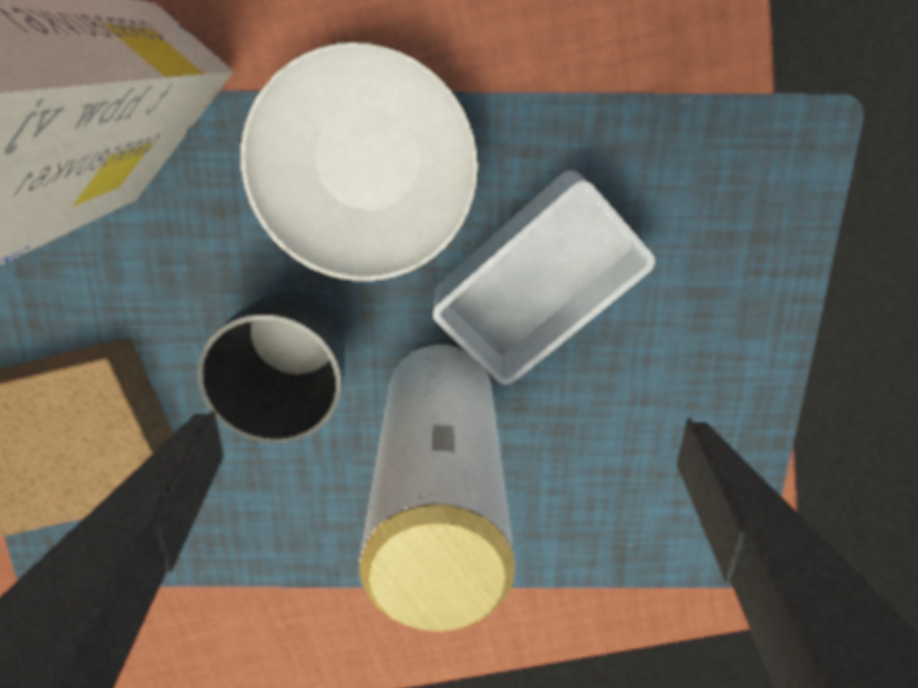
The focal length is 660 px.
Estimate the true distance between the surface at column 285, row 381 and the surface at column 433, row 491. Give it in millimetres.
139
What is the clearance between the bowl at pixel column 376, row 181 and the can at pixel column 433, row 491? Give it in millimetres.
48
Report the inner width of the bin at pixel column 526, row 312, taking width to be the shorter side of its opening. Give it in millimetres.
48
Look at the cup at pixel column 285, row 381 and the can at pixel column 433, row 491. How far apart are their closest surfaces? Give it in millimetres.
23
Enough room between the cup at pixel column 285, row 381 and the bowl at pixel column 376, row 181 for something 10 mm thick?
yes
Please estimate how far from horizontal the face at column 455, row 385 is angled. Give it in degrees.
90
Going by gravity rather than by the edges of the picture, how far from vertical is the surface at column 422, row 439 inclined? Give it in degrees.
0
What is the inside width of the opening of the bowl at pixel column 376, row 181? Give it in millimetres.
96
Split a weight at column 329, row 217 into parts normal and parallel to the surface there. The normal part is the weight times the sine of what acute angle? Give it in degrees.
51
